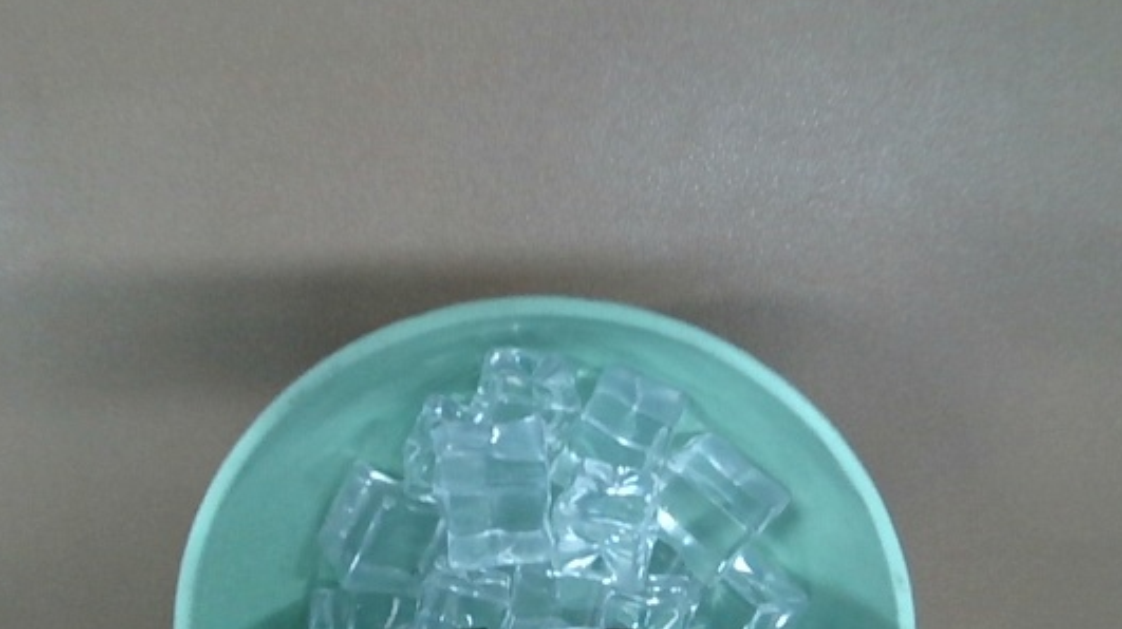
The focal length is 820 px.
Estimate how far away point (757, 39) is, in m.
0.180
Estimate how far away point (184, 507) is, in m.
0.200
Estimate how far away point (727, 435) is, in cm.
16.6
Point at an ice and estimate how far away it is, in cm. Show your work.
Pixel: (717, 499)
Opposite edges: (669, 460), (747, 540)
Size in the image = sqrt((747 - 669)^2 + (540 - 460)^2) = 112 px
True size: about 2.4 cm
Depth = focal length * true size / size in the image = 820 * 2.4 / 112 = 17.6 cm
